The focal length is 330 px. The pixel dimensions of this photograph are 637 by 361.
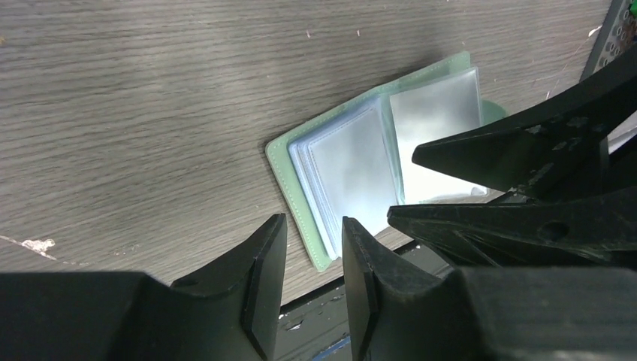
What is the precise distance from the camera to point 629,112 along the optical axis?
136mm

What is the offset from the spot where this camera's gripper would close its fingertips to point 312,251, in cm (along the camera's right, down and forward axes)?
(-0.1, 3.0, 7.6)

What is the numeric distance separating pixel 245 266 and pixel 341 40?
15.3 centimetres

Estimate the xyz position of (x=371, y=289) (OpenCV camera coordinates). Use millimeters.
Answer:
(11, 23, 69)

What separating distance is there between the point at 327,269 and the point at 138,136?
0.157m

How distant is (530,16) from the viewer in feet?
0.908

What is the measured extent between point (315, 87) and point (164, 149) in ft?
0.294

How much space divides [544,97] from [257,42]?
1.019ft

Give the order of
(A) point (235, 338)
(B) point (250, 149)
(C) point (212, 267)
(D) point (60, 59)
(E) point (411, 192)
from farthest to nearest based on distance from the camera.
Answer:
(E) point (411, 192)
(B) point (250, 149)
(D) point (60, 59)
(C) point (212, 267)
(A) point (235, 338)

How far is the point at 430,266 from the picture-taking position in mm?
315

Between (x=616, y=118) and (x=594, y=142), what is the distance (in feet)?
0.047

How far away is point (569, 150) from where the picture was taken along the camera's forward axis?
0.519 ft

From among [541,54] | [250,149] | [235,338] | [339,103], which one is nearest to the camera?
[235,338]

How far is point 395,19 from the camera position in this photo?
0.205 metres

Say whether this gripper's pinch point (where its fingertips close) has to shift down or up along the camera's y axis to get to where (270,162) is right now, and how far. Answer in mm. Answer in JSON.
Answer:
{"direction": "up", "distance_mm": 29}

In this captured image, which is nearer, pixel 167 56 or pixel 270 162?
pixel 167 56

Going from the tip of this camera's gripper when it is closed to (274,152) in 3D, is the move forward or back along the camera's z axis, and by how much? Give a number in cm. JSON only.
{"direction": "forward", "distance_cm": 3.8}

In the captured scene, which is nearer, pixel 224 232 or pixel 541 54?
pixel 224 232

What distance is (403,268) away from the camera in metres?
0.083

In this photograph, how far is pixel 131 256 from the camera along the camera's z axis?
0.547 feet

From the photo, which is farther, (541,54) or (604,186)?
(541,54)

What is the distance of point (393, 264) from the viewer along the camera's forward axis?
0.286 feet

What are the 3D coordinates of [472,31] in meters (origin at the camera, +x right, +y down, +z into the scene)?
(0.117, -0.113, 0.244)

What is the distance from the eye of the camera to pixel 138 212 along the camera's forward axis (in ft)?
0.531

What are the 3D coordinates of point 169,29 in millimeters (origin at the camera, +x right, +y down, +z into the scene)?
(-67, -68, 144)

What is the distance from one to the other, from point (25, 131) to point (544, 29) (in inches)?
15.06

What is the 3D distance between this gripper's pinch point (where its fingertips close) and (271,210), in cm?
5.9
